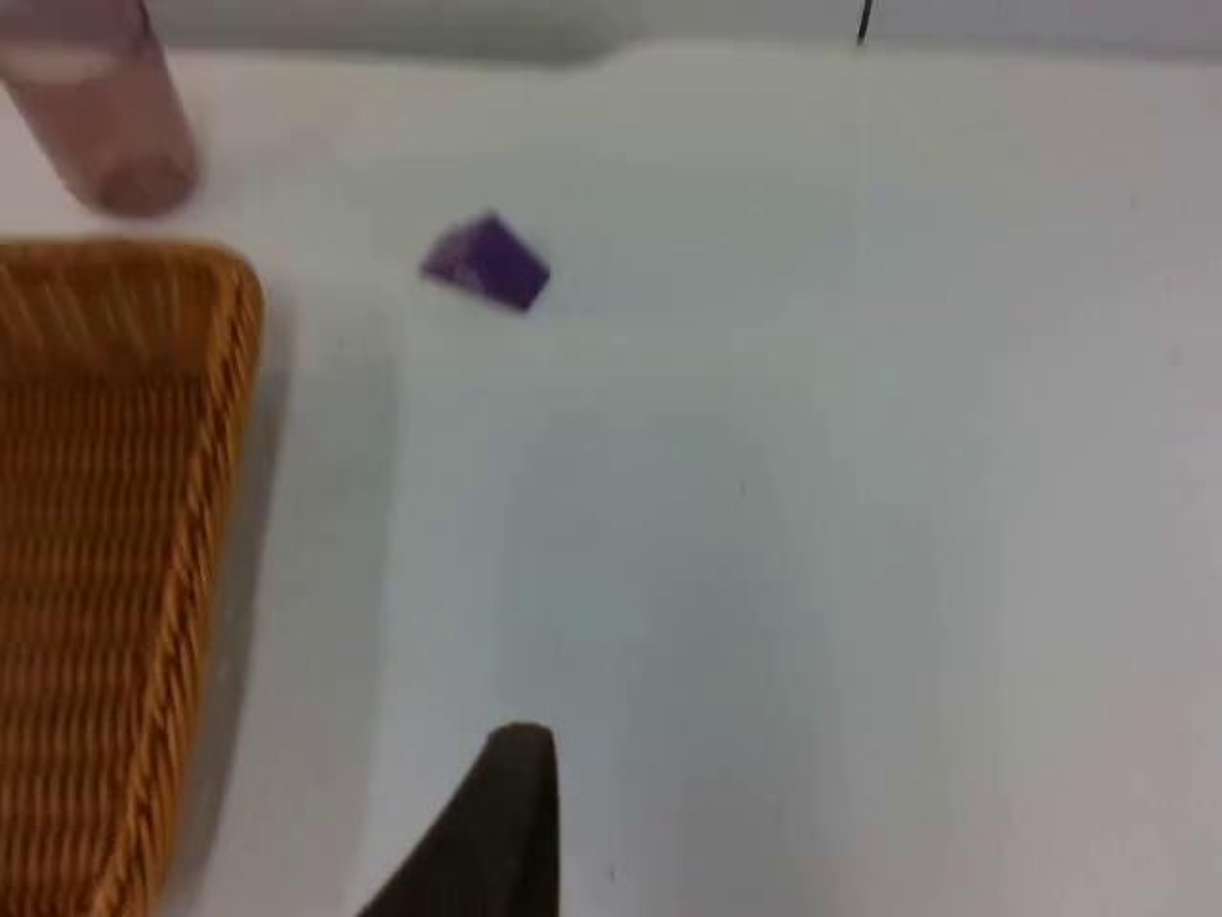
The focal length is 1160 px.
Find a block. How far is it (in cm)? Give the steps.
Pixel: (487, 262)
Edges: (439, 237), (548, 278)
Size in pixels = sqrt((548 - 439)**2 + (278 - 237)**2) = 116 px
Real size ~ 5.7 cm
Depth = focal length * real size / size in pixels = 1160 * 5.7 / 116 = 57.0 cm
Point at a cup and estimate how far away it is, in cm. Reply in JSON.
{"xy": [105, 106], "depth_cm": 50.8}
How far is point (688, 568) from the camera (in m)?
0.470
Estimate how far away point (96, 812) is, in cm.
41.4
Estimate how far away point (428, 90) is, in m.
0.618
